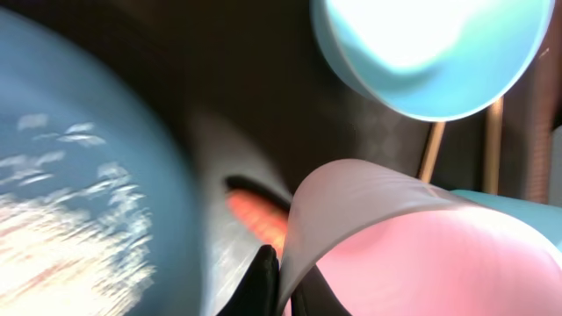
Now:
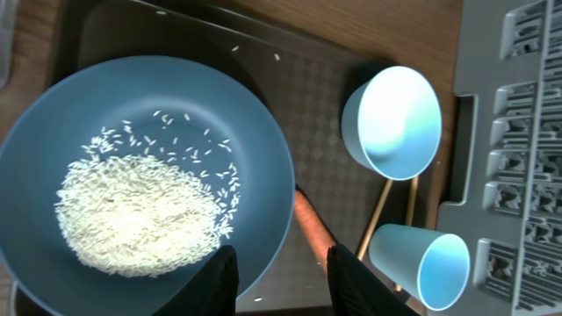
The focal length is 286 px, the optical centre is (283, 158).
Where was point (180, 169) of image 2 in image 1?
[16, 199]
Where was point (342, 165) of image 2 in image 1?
[339, 110]
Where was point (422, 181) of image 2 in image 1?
[513, 99]
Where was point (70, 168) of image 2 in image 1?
out of view
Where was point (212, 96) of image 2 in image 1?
out of view
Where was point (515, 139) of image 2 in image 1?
out of view
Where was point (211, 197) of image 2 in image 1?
[94, 228]
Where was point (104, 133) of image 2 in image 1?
out of view
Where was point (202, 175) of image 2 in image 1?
[63, 197]
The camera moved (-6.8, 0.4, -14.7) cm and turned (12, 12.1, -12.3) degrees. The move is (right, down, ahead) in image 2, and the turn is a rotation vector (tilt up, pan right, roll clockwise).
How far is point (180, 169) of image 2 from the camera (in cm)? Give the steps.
In image 1: (16, 199)
Lens distortion: small
With the camera's turn undone = (16, 199) rotated by (-12, -12.1, 12.3) degrees = (-154, 197)
Parallax in x = -154 - 180 = -334 px
Pixels from centre = -154 - 283 = -437 px
Depth = (focal length * move right - pixels from centre * move ahead) / parallax = (286 * (-6.8) - (-437) * (-14.7)) / (-334) = (-1944.8 - 6423.9) / (-334) = -8368.7 / (-334) = 25.1 cm
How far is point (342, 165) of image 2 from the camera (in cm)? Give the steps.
In image 1: (339, 110)
Lens distortion: small
With the camera's turn undone = (339, 110) rotated by (-12, -12.1, 12.3) degrees = (280, 177)
Parallax in x = 280 - 342 = -62 px
Pixels from centre = 280 - 283 = -3 px
Depth = (focal length * move right - pixels from centre * move ahead) / parallax = (286 * (-6.8) - (-3) * (-14.7)) / (-62) = (-1944.8 - 44.1) / (-62) = -1988.9 / (-62) = 32.1 cm
